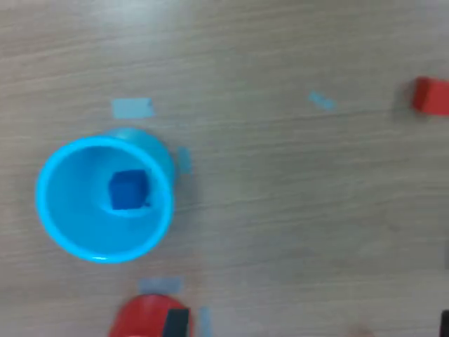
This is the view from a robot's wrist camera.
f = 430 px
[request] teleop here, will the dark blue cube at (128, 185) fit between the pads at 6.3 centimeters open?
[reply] yes
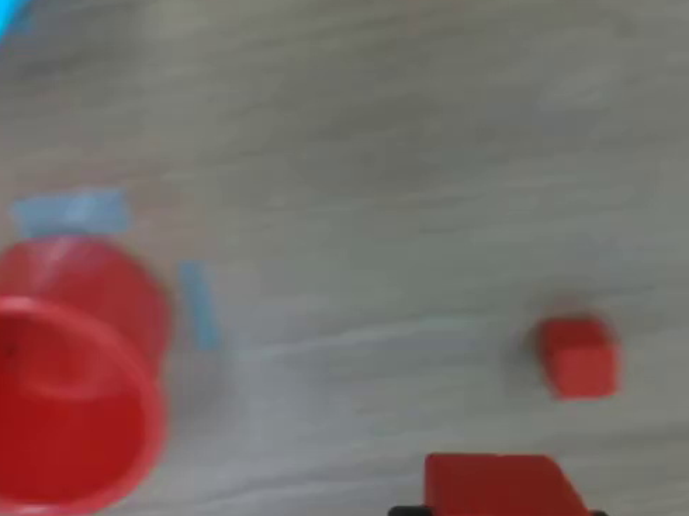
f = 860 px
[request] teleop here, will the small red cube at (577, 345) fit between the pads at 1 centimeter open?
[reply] no
